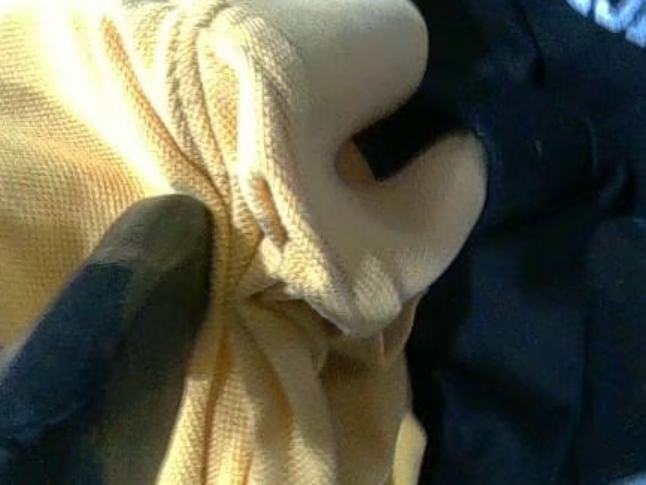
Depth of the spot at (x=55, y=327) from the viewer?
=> About 6.6 cm.
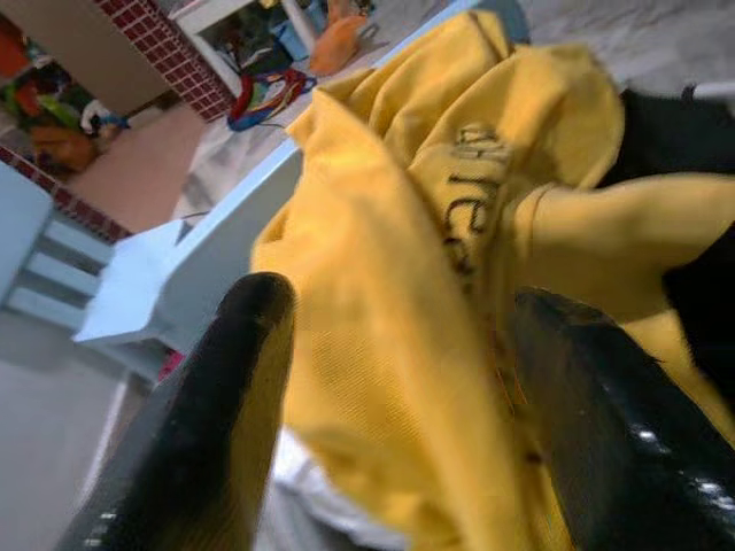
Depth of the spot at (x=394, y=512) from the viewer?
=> About 16.2 cm.
